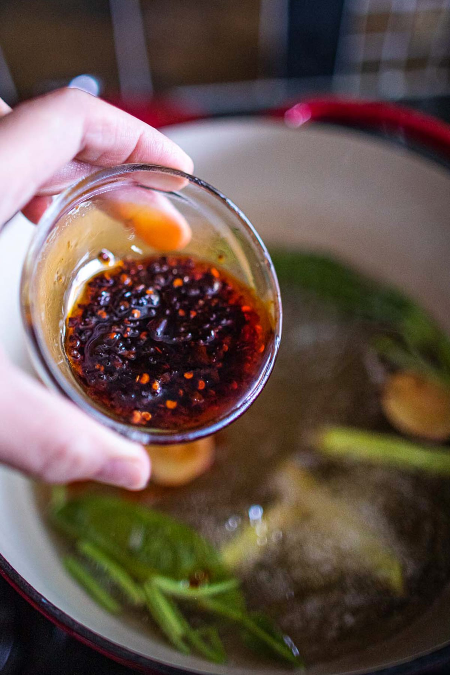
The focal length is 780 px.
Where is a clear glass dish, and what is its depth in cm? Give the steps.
Position in the image: (110, 233)
Edge pixels: (21, 297), (264, 245)
Span in the image = √((264 - 21)² + (297 - 245)²) = 249 px
Actual span ≈ 6.1 cm
Distance from the camera = focal length · actual span / span in the image = 780 · 6.1 / 249 = 19.1 cm
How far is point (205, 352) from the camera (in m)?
0.19
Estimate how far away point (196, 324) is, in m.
0.19
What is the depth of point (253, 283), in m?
0.20
